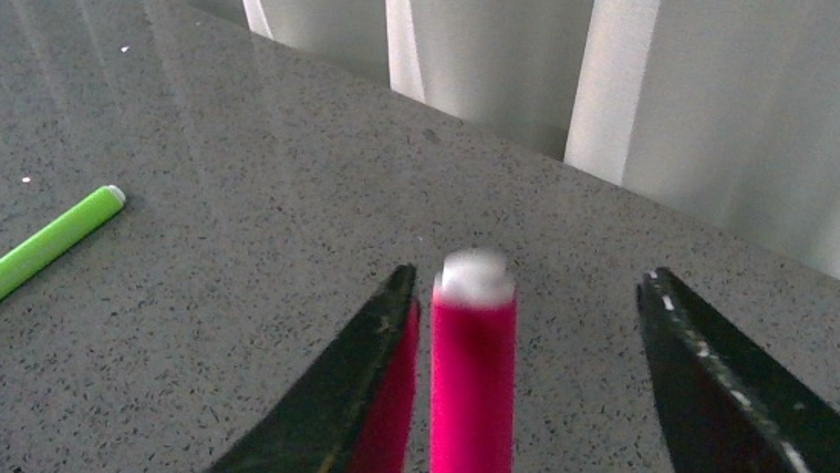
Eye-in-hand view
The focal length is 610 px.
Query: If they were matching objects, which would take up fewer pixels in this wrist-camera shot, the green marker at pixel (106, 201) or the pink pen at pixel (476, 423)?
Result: the green marker
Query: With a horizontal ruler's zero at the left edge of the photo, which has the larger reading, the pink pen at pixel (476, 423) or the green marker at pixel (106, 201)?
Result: the pink pen
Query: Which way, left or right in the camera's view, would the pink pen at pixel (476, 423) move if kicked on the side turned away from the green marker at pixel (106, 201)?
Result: left
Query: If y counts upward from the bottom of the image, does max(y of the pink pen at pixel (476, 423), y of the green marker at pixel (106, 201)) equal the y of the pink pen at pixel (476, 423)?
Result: no
